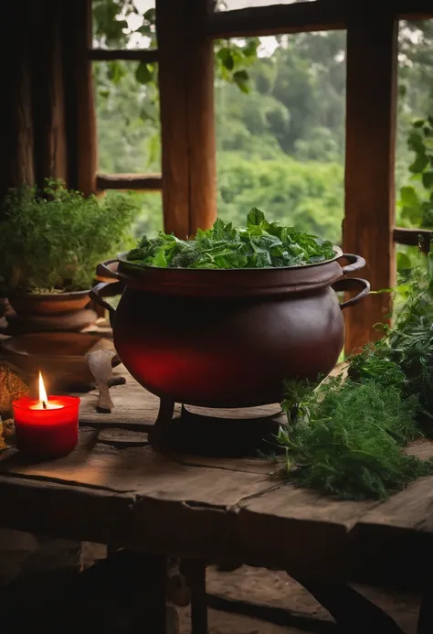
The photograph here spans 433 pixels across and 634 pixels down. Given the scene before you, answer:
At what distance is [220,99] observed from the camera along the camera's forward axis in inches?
307

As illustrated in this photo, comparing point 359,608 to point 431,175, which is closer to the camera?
point 359,608

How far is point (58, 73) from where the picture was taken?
3980mm

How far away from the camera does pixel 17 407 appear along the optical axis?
2.34m

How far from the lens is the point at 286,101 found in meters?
7.53

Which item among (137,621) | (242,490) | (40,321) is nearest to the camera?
(242,490)

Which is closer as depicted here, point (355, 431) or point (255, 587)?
point (355, 431)

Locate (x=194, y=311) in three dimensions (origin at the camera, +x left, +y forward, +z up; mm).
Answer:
(55, 2207, 13)

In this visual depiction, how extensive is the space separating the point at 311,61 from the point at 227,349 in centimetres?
551

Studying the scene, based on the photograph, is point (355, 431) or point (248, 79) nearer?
point (355, 431)

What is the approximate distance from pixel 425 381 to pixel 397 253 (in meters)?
1.19

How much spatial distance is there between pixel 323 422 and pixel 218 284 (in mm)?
440

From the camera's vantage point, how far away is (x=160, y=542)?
2074mm

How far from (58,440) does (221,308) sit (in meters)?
0.56

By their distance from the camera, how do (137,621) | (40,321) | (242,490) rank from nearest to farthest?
(242,490), (137,621), (40,321)

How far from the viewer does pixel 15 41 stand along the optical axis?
381 centimetres

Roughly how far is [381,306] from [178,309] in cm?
148

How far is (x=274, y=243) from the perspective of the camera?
2275 millimetres

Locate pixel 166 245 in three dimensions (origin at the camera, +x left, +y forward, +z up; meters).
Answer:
(0.13, 2.37, 0.19)

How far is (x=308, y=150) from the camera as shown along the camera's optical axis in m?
7.59

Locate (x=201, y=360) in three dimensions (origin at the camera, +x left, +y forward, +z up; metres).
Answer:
(0.04, 2.21, -0.11)

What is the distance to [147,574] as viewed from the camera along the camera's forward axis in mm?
2500

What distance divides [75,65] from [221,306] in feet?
7.24
